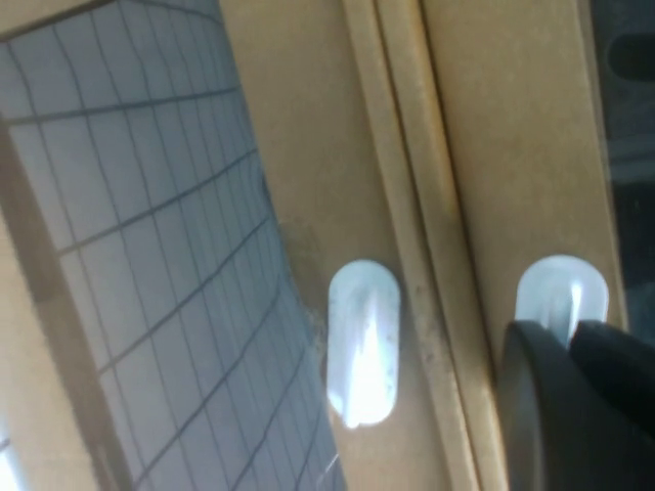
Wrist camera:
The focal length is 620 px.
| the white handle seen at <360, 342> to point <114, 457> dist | 9.4 centimeters. |
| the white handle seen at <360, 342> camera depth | 13.6 centimeters. |
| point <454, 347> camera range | 13.4 centimeters. |
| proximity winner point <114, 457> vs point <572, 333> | Point <572, 333>. |
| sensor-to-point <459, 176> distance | 12.3 centimeters. |
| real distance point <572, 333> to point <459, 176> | 3.7 centimeters. |
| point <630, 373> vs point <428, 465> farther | Point <428, 465>. |
